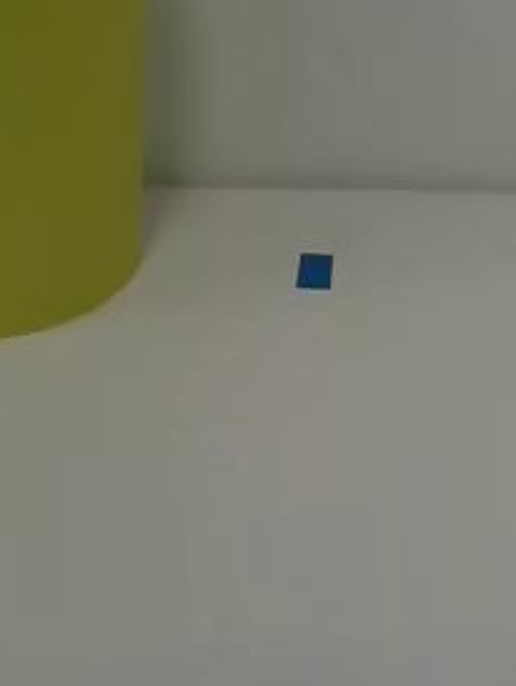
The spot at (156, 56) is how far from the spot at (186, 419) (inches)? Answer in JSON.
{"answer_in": 10.2}
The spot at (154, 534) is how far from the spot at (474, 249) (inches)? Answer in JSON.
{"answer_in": 11.1}
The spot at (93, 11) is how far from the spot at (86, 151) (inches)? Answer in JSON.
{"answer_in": 2.7}
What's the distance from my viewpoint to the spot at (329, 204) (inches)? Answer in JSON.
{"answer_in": 24.5}
